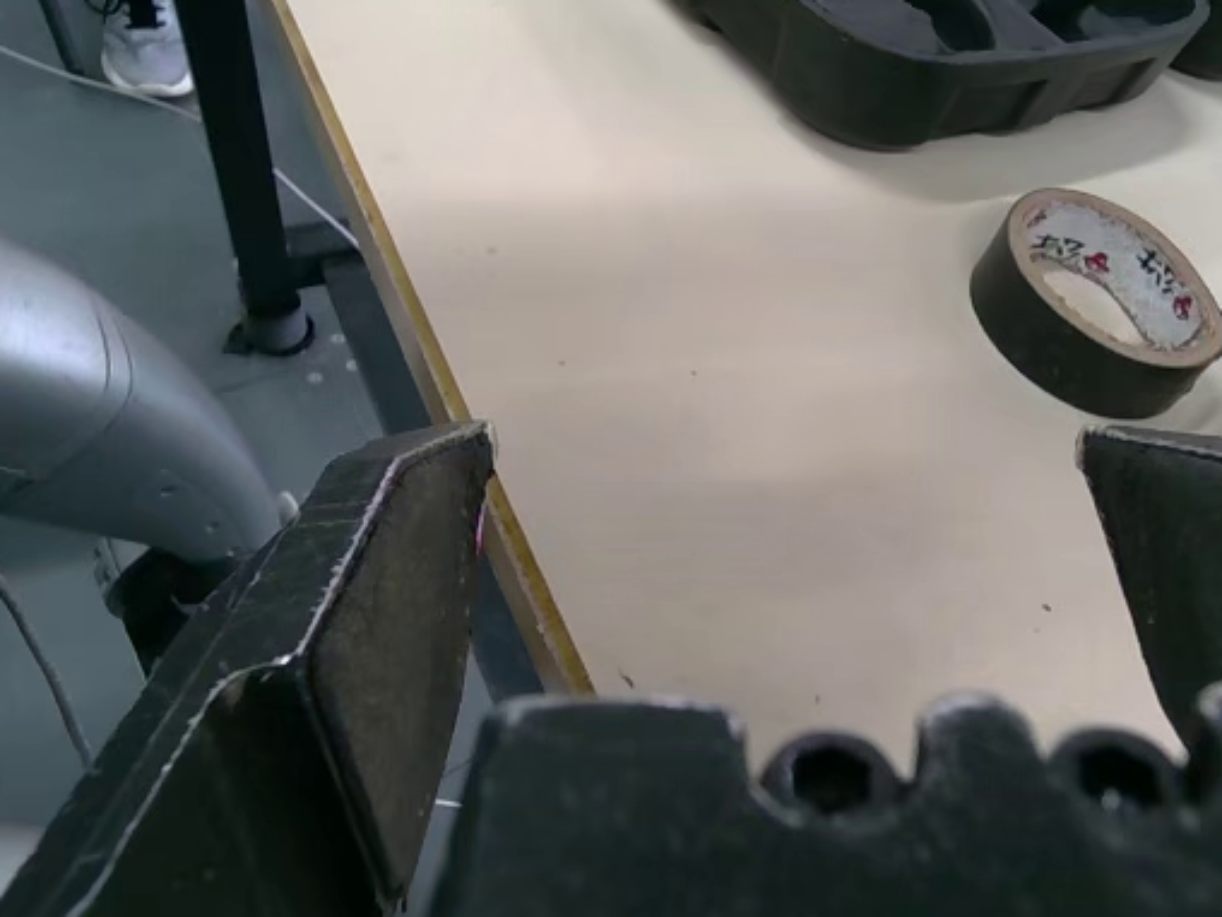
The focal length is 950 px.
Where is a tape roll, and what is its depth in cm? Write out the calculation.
Pixel: (1126, 371)
Edges: (1005, 222), (1186, 391)
Size in pixels = sqrt((1186 - 1005)^2 + (391 - 222)^2) = 248 px
Actual size ≈ 5.3 cm
Depth = focal length * actual size / size in pixels = 950 * 5.3 / 248 = 20.3 cm
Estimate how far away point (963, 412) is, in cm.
19.2
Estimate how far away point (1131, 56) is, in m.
0.245
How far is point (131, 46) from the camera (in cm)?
110.5
